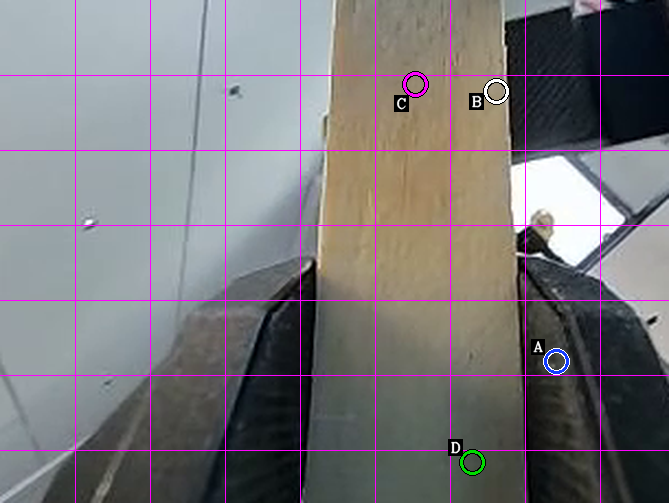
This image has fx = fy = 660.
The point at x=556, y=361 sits 0.073 meters from the camera.
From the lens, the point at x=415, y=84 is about 0.102 meters away.
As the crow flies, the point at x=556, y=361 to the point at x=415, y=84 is 0.050 meters.
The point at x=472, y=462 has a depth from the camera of 0.082 meters.
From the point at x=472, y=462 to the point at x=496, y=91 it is 0.055 meters.
